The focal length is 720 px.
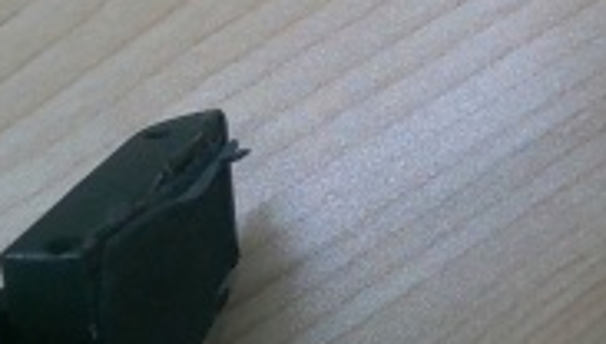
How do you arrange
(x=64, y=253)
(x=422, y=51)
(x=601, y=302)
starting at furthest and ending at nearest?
(x=422, y=51)
(x=601, y=302)
(x=64, y=253)

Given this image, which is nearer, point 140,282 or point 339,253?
point 140,282

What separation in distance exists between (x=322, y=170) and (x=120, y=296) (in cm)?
5.0

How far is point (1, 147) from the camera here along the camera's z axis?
123 mm

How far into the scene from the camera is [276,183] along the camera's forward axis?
11.4cm

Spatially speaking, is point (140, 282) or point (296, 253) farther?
point (296, 253)

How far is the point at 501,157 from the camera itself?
0.359ft

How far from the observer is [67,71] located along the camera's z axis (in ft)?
0.42

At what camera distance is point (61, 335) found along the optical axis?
0.219 ft

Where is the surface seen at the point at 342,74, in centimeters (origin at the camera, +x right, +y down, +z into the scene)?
(0.7, -1.6, 12.0)

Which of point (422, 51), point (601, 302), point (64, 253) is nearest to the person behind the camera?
point (64, 253)

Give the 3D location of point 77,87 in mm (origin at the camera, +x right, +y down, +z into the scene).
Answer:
(-36, -14, 126)

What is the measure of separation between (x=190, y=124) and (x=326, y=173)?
29 millimetres

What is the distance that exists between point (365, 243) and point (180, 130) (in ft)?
0.11

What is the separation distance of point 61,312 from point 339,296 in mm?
47

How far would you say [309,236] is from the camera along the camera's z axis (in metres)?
0.11

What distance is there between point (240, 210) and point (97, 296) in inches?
1.89

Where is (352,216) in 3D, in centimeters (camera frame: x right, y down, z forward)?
(0.8, 0.7, 10.9)

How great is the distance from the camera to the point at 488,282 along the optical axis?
10.2 cm

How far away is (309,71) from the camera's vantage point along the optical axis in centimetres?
12.1

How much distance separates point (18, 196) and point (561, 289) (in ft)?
0.27

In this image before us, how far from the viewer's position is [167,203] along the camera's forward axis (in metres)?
0.08
